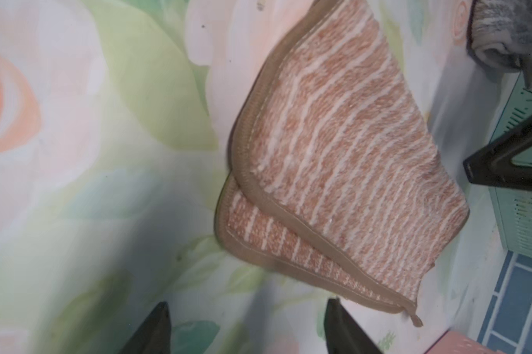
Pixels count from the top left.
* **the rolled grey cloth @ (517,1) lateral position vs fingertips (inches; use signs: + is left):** -9
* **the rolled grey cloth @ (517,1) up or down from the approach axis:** up
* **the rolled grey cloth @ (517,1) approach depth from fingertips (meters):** 0.19
